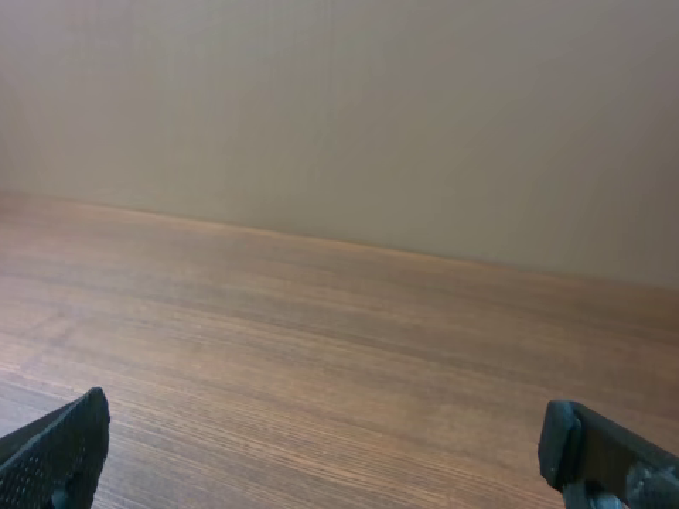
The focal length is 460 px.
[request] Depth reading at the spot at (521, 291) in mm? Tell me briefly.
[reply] The spot at (521, 291) lies at roughly 545 mm from the camera.
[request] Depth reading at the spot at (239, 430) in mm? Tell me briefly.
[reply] The spot at (239, 430) lies at roughly 337 mm from the camera.
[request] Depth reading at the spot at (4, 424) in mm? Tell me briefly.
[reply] The spot at (4, 424) lies at roughly 331 mm from the camera.
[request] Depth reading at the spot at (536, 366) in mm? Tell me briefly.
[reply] The spot at (536, 366) lies at roughly 418 mm from the camera.
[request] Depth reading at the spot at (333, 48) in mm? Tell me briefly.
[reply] The spot at (333, 48) lies at roughly 567 mm from the camera.
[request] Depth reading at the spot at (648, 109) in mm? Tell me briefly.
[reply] The spot at (648, 109) lies at roughly 501 mm from the camera.
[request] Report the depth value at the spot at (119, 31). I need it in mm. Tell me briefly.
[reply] From where the picture was taken, the spot at (119, 31) is about 638 mm away.
